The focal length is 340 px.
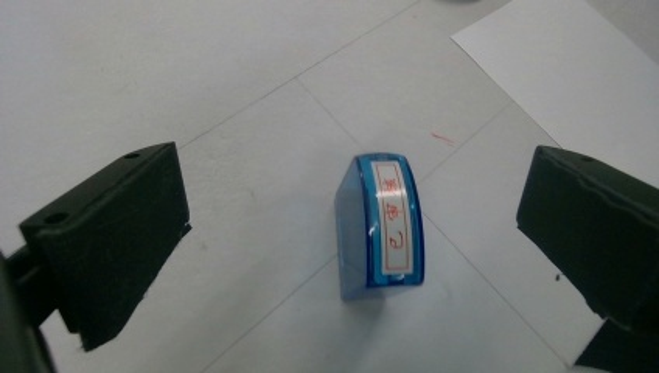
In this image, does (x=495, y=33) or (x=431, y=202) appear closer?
(x=431, y=202)

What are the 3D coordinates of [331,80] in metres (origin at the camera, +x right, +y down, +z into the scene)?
(0.001, -0.062, 0.196)

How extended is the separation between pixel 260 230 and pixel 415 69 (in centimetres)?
13.3

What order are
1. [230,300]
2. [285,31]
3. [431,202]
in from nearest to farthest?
[230,300] → [431,202] → [285,31]

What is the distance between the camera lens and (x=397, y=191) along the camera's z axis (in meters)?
0.112

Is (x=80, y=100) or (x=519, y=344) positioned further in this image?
(x=80, y=100)

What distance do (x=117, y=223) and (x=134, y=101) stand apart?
0.462ft

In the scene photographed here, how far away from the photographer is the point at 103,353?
0.447ft

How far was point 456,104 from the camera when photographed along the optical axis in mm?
198

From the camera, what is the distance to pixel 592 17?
0.235 m

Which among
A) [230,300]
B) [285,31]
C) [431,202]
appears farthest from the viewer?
[285,31]

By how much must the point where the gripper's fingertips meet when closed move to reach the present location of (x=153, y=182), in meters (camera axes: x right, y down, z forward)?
(-0.044, 0.004, -0.033)

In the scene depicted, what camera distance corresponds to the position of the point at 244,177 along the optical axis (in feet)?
0.556

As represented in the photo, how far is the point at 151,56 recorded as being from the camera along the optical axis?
190 millimetres

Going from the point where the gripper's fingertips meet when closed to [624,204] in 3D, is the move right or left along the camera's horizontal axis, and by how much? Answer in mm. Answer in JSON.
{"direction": "right", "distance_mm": 50}

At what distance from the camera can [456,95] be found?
200 mm

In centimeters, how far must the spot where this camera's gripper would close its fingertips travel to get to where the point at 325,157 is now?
7.1

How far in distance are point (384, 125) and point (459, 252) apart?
78mm

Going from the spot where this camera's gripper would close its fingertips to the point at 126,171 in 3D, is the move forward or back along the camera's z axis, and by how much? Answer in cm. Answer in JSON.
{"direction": "back", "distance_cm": 3.8}

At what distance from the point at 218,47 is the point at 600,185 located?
194 mm

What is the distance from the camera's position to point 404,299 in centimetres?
15.6

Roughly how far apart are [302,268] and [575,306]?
0.134 meters

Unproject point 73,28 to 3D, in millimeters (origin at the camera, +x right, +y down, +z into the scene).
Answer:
(-147, -91, 192)

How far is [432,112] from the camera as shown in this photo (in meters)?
0.194

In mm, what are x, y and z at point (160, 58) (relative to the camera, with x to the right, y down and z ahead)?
(-96, -73, 190)

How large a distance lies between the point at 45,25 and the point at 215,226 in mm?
157

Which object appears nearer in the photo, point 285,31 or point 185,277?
point 185,277
